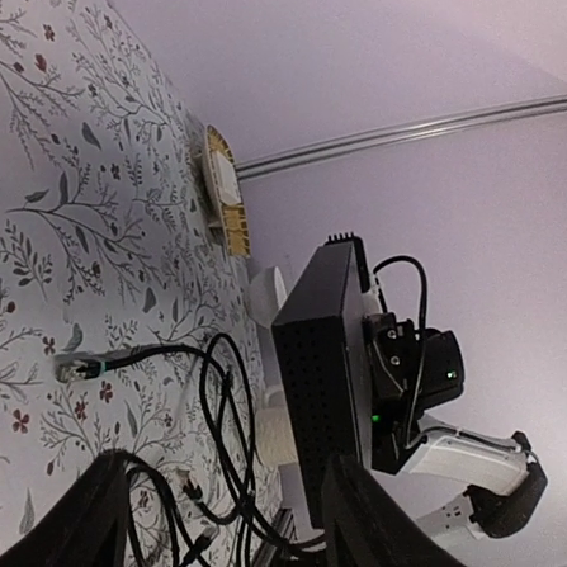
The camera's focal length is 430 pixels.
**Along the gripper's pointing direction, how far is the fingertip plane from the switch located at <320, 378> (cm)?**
5.4 cm from the fingertips.

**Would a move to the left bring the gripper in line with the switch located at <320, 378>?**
No.

